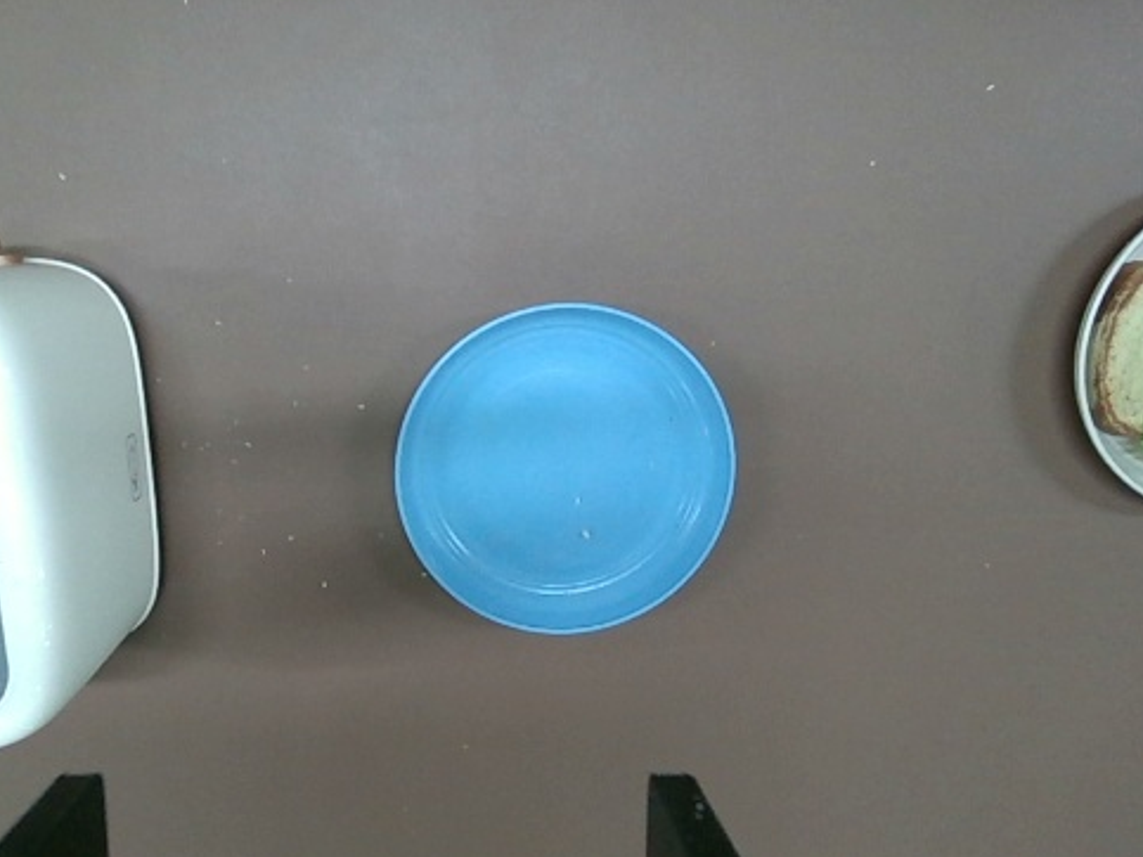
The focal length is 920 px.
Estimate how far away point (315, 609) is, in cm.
58.0
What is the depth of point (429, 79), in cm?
51.2
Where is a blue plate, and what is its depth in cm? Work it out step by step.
Location: (564, 469)
Opposite edges: (396, 469), (734, 469)
Span in the image = 734 - 396 = 338 px
Real span: about 19.8 cm
Distance = focal length * real span / span in the image = 920 * 19.8 / 338 = 53.9 cm
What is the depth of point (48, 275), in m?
0.48
